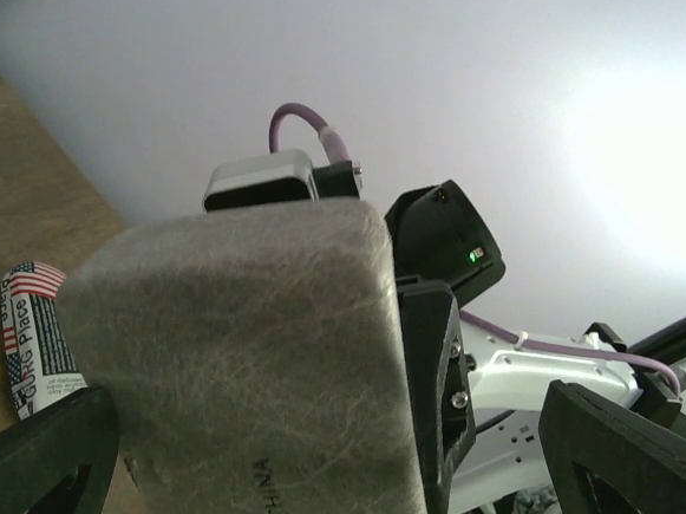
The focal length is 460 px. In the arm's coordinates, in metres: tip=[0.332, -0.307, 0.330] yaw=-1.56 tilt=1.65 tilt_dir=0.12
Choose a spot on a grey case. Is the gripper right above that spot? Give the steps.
Grey case: pixel (239, 331)
Spot straight below the gripper: (235, 470)
Gap right in the image ~ -0.028 m
Gap up in the image ~ -0.008 m, after correcting for the viewing angle (in raw pixels, the point is above the landing spot)
Image right, in the arm's axes = (cos(yaw), sin(yaw)) = (cos(-1.56), sin(-1.56)) = (0.011, -1.000)
Image up, in the arm's axes = (-sin(yaw), cos(yaw)) = (1.000, 0.011)
Move = gap right * image right + gap up * image up = -0.028 * (0.011, -1.000) + (-0.008) * (1.000, 0.011) = (-0.008, 0.028) m
Goal = tip + move = (0.332, -0.307) + (-0.008, 0.028) = (0.324, -0.279) m
Length of the move = sqrt((-0.008)**2 + 0.028**2) = 0.029 m
Lined up (within 0.02 m)? 0.029 >= 0.02, so no
